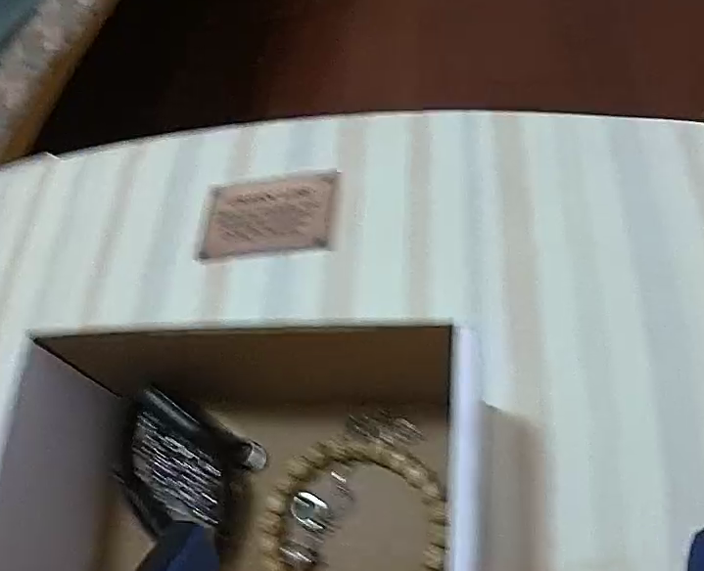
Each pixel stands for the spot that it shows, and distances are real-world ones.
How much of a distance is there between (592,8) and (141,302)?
106.4cm

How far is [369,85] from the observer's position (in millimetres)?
1020

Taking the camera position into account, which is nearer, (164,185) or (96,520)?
(96,520)

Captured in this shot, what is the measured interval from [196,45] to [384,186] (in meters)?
1.105

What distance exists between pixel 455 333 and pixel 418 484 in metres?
0.074

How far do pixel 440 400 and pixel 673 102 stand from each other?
87.6cm

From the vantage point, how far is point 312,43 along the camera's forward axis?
112.4 cm

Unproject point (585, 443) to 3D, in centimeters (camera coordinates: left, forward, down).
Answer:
(-8.9, 21.5, 6.0)

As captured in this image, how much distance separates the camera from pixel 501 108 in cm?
92.6

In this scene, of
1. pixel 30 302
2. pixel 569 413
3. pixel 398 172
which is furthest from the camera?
pixel 30 302

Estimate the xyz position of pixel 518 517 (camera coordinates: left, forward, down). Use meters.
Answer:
(-0.061, 0.207, 0.086)

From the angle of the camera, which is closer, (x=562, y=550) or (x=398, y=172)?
(x=562, y=550)

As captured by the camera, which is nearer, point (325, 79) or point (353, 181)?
point (353, 181)

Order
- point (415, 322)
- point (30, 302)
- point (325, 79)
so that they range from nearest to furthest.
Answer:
point (415, 322) < point (30, 302) < point (325, 79)

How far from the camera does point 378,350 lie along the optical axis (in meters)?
0.198

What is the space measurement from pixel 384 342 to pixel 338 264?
0.099 metres

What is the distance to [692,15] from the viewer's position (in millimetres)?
970

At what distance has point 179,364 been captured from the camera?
0.742 ft

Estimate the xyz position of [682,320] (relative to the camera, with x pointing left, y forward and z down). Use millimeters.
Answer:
(-140, 229, 12)

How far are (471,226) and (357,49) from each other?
90.7 centimetres

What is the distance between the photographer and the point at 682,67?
2.959 ft

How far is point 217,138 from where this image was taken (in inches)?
13.87

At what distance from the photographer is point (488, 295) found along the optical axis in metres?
0.257
